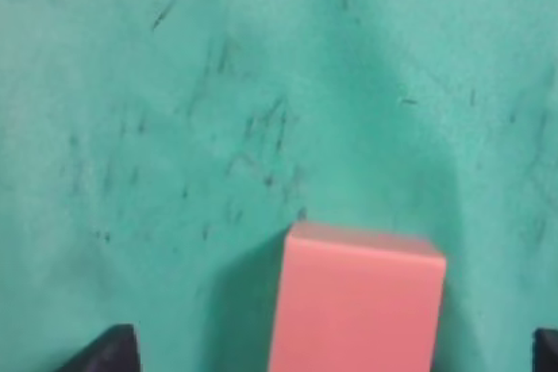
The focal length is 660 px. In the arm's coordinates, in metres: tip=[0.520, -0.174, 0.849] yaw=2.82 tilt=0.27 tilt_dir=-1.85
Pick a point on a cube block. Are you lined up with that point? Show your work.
Cube block: at (356, 321)
Where the gripper would land: (331, 324)
Error right in the image ≈ 0.004 m
Error up in the image ≈ 0.000 m
Image right, in the arm's axes = (cos(yaw), sin(yaw)) = (cos(2.82), sin(2.82)) = (-0.949, 0.316)
Image up, in the arm's axes = (-sin(yaw), cos(yaw)) = (-0.316, -0.949)
Move = error right × image right + error up × image up = 0.004 × (-0.949, 0.316) + 0.000 × (-0.316, -0.949) = (-0.004, 0.001) m
New position = tip + move = (0.520, -0.174) + (-0.004, 0.001) = (0.516, -0.173) m
Distance to move = √((-0.004)² + 0.001²) = 0.004 m
Lined up (within 0.02 m)? 0.004 < 0.02, so yes
